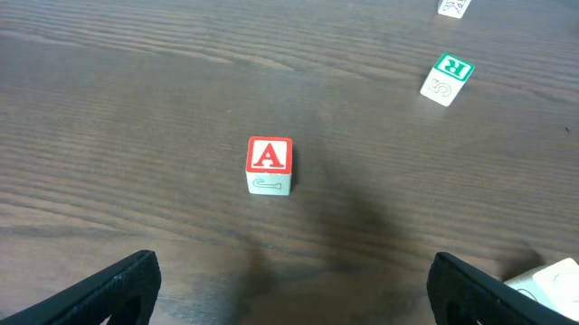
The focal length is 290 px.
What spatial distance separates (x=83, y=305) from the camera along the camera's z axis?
0.063 meters

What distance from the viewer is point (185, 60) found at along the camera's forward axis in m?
0.294

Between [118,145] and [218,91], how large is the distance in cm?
9.6

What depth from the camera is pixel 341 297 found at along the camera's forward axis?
18.1 centimetres

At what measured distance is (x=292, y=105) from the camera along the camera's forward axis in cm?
26.6

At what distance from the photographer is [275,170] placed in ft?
0.630

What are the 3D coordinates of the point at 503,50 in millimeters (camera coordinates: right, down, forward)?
(238, -127, 327)

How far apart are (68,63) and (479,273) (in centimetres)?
36.3

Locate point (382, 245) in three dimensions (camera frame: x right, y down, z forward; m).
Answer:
(0.062, 0.056, 0.200)

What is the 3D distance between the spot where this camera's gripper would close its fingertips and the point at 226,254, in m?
0.109

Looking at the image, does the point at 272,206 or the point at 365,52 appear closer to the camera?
the point at 272,206

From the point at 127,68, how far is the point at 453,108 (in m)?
0.315

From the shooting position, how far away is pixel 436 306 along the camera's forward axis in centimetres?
9.0

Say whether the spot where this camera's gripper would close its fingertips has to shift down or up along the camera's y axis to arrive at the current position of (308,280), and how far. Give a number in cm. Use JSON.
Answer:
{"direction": "down", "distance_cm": 4.1}

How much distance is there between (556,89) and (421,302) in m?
0.271

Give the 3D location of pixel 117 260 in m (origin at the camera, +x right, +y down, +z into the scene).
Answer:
(-0.112, 0.062, 0.187)

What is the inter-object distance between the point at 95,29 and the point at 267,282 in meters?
0.326

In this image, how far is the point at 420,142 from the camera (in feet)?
0.819

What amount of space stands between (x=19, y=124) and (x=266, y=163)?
218 millimetres

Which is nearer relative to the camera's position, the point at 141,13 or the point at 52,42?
the point at 52,42

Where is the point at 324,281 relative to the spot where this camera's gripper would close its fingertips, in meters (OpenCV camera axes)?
(0.022, 0.041, 0.091)

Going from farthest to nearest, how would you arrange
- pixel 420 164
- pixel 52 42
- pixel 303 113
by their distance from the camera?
pixel 52 42 > pixel 303 113 > pixel 420 164

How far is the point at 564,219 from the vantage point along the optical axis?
21.6 cm

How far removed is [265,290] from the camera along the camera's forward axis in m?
0.182

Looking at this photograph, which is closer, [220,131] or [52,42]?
[220,131]

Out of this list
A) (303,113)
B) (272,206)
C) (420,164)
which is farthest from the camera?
(303,113)

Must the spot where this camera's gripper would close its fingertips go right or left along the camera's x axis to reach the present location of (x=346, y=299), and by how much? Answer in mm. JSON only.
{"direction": "right", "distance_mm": 34}
